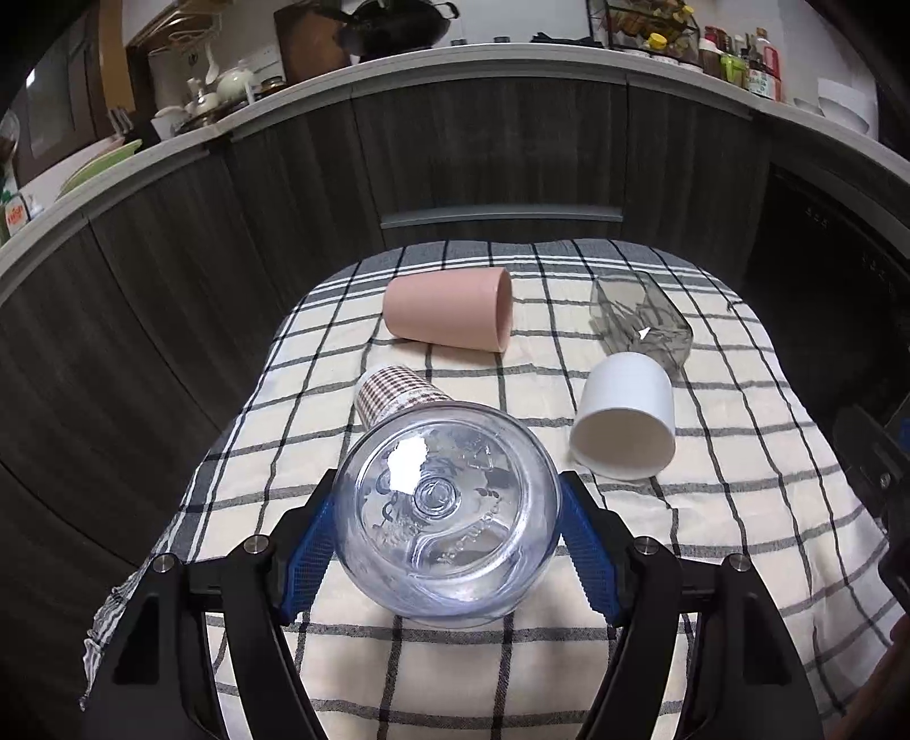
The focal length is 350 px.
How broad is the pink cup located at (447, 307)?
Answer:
6.5 cm
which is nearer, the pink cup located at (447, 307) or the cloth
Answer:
the cloth
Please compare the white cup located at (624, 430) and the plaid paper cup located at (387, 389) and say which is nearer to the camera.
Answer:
the white cup
